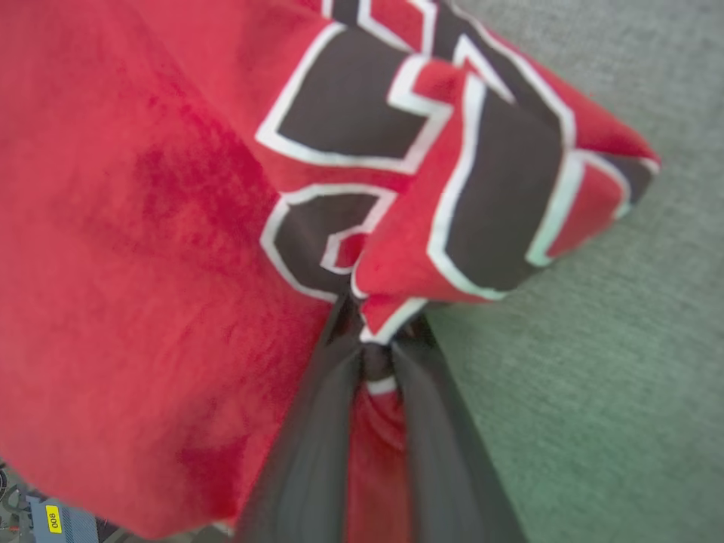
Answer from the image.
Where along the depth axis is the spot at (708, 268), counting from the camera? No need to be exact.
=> 72 mm
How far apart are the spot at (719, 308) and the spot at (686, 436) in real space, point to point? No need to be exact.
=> 30 mm
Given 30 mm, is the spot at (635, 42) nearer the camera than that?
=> no
